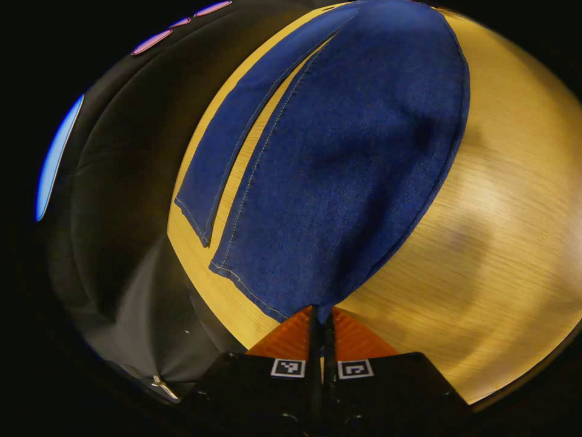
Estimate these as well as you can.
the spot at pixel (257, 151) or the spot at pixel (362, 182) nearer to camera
spot at pixel (362, 182)
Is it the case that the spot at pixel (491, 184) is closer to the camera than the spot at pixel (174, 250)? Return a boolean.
true
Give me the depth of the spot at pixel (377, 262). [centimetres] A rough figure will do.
12
